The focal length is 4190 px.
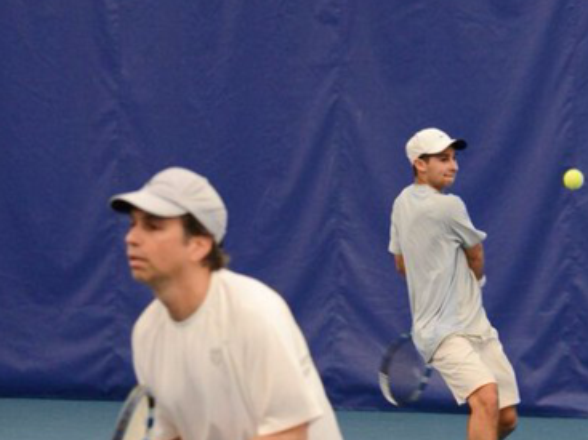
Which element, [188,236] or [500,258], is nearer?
[188,236]

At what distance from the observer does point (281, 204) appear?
25513 millimetres

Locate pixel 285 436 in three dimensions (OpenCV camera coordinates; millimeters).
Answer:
(-17, 452, 8747)

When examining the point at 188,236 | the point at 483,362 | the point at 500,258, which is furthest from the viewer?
the point at 500,258

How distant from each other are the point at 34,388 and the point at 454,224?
9848mm

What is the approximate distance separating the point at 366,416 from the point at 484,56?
7.43 ft

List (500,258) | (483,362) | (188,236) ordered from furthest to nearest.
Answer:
(500,258), (483,362), (188,236)

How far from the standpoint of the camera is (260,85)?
25588mm

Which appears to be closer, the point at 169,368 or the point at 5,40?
the point at 169,368

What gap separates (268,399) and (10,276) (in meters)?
18.2

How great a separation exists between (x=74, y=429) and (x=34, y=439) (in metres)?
0.86

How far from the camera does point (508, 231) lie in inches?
964

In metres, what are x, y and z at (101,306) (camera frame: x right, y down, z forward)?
(-1.21, 0.54, 26.37)

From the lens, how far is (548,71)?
2436 cm

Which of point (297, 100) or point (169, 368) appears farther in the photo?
point (297, 100)

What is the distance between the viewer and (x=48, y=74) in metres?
26.5

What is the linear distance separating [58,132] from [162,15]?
1.13 m

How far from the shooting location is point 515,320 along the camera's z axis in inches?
968

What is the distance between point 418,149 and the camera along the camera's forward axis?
17.4 meters

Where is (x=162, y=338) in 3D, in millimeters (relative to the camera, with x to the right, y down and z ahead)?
(-289, 260, 9209)

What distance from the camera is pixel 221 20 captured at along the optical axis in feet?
84.4

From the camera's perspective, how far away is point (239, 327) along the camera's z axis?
8901mm

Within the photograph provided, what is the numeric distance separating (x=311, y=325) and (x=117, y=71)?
2104 mm
